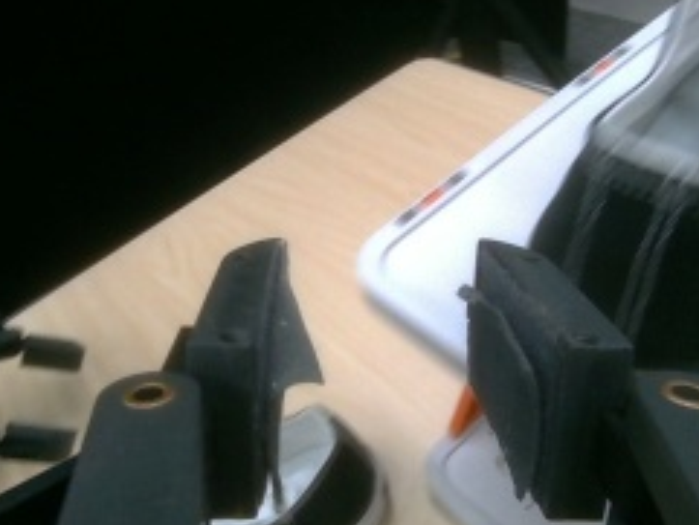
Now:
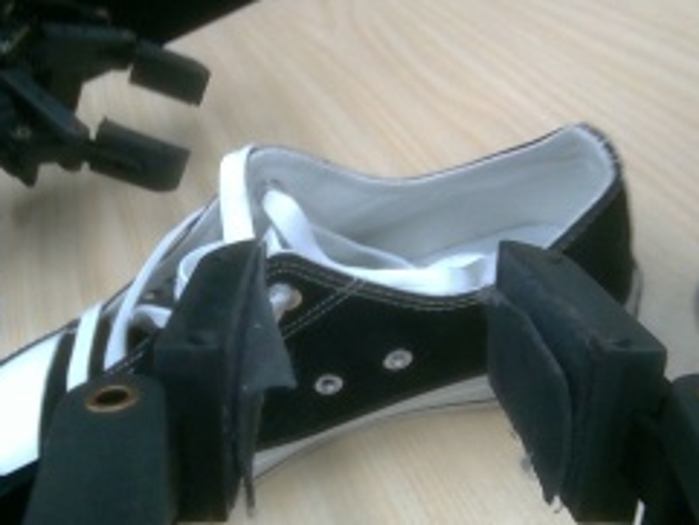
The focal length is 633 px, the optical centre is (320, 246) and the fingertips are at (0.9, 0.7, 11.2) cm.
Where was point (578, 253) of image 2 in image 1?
[328, 491]
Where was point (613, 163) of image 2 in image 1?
[333, 433]
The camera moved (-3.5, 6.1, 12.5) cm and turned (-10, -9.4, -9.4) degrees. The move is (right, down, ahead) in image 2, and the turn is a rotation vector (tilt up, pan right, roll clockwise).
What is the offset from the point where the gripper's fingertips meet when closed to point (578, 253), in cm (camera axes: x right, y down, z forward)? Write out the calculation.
Same point in image 1: (328, 491)
Lens distortion: small
Without the rotation = (328, 491) rotated by (10, 9.4, 9.4) degrees = (400, 379)
Shift in x = 400 − 578 = -178 px
Pixels from centre = 400 − 320 = 80 px
Depth = (focal length × move right − pixels from centre × move ahead) ÷ shift = (633 × (-3.5) − 80 × 12.5) ÷ (-178) = (-2215.5 − 1000) ÷ (-178) = -3215.5 ÷ (-178) = 18.1 cm
Right of the camera = (x − centre x) × depth ÷ focal length = (578 − 320) × 18.1 ÷ 633 = 7.4 cm
Down from the camera = (y − centre y) × depth ÷ focal length = (253 − 246) × 18.1 ÷ 633 = 0.2 cm
Offset = (right, down, depth) − fingertips = (7.4, 0.2, 18.1) − (0.9, 0.7, 11.2) = (6.5, -0.5, 6.9) cm
Is that point where the fingertips would close? no
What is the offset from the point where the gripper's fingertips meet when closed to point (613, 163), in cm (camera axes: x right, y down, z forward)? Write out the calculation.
Same point in image 1: (333, 433)
Lens distortion: small
Without the rotation = (333, 433) rotated by (10, 9.4, 9.4) degrees = (414, 328)
Shift in x = 414 − 613 = -199 px
Pixels from centre = 414 − 320 = 94 px
Depth = (focal length × move right − pixels from centre × move ahead) ÷ shift = (633 × (-3.5) − 94 × 12.5) ÷ (-199) = (-2215.5 − 1175) ÷ (-199) = -3390.5 ÷ (-199) = 17.0 cm
Right of the camera = (x − centre x) × depth ÷ focal length = (613 − 320) × 17.0 ÷ 633 = 7.9 cm
Down from the camera = (y − centre y) × depth ÷ focal length = (163 − 246) × 17.0 ÷ 633 = -2.2 cm
Offset = (right, down, depth) − fingertips = (7.9, -2.2, 17.0) − (0.9, 0.7, 11.2) = (7.0, -2.9, 5.8) cm
Is that point where the fingertips would close? no
